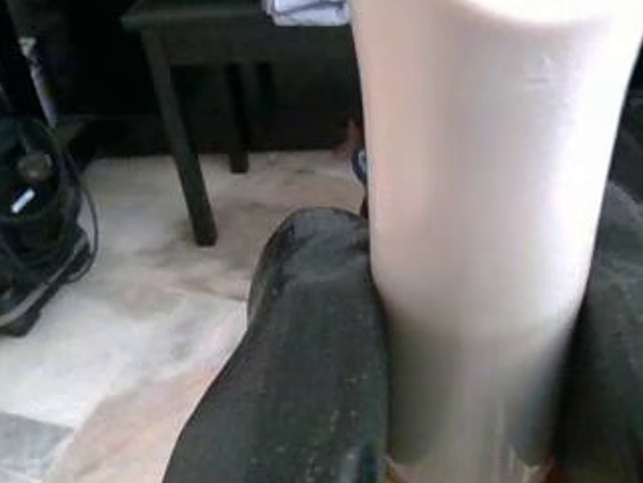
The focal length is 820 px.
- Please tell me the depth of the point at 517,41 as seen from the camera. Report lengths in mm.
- 59 millimetres
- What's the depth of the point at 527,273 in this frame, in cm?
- 6.8 centimetres
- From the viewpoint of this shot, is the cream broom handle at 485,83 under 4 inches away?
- yes
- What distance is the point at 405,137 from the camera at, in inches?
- 2.6 inches
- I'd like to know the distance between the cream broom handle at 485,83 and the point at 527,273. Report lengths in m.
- 0.018 metres
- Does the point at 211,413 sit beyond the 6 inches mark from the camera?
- no
